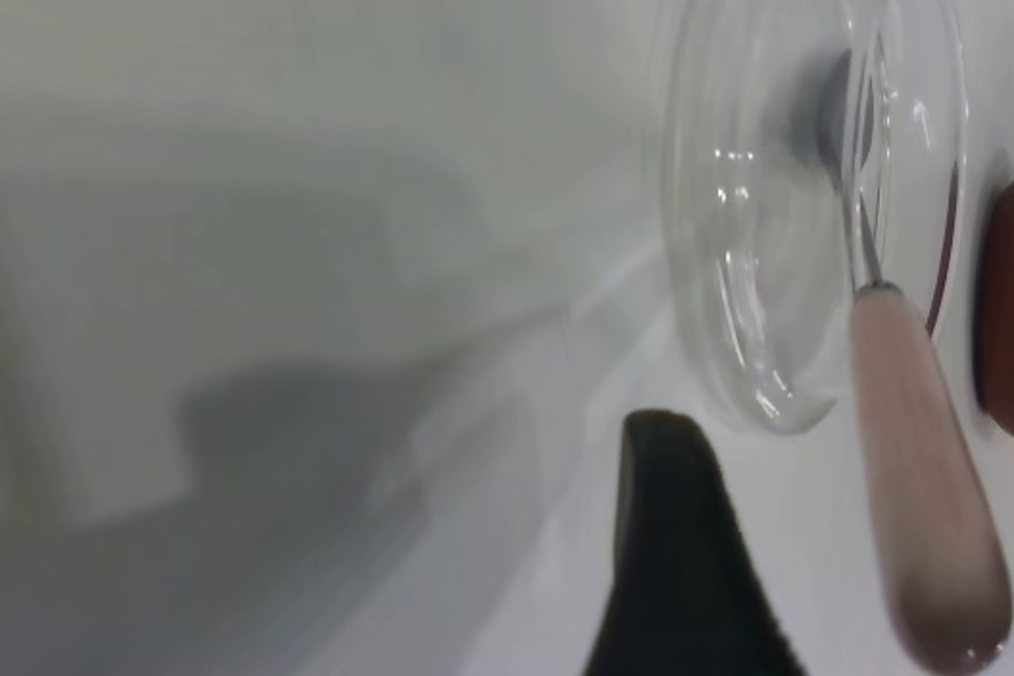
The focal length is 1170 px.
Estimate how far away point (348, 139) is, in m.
0.12
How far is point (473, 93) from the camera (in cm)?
13.9
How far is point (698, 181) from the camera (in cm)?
19.2
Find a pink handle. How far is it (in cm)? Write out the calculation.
Location: (940, 546)
Edge pixels: (868, 490), (973, 470)
Size in pixels = sqrt((973 - 868)**2 + (490 - 470)**2) = 107 px
Real size ~ 1.1 cm
Distance from the camera = focal length * real size / size in pixels = 1170 * 1.1 / 107 = 12.0 cm
